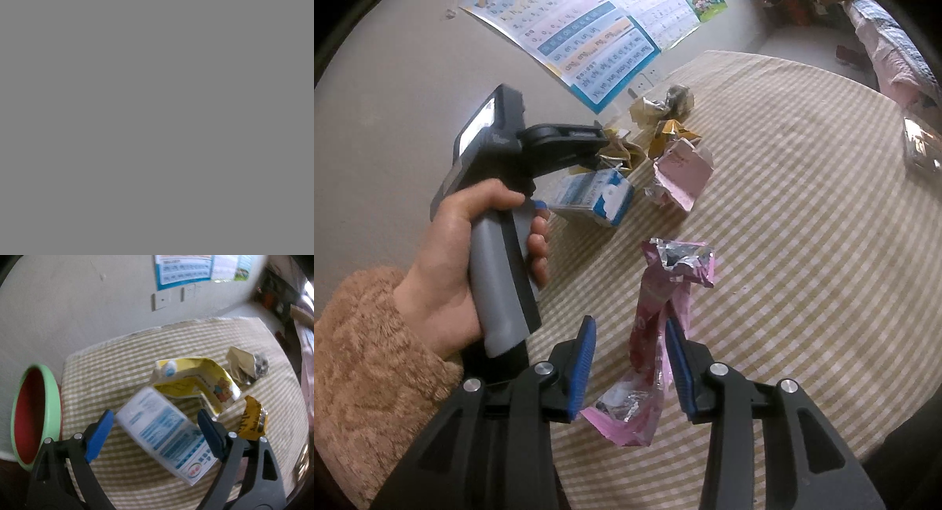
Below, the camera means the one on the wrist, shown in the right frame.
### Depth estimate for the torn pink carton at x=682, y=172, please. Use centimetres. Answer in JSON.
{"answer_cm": 19.8}

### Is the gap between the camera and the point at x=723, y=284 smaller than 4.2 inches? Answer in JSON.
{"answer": false}

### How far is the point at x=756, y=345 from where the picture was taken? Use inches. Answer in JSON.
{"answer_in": 5.2}

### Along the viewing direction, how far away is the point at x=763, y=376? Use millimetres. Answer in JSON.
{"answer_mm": 120}

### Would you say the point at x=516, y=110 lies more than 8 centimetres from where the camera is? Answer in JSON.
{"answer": true}

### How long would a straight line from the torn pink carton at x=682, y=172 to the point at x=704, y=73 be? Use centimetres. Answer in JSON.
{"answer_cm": 26.3}

